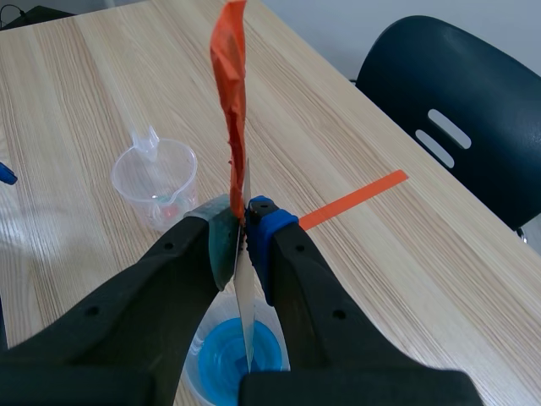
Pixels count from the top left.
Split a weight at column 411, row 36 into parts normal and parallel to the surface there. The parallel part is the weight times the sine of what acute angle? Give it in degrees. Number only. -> 46
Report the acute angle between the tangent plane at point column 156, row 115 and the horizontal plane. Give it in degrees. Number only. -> 0
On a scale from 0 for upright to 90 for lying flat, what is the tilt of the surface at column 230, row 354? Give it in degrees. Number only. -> 81
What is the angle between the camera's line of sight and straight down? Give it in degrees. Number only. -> 32
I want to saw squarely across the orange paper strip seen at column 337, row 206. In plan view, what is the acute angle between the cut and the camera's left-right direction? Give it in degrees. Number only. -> 58
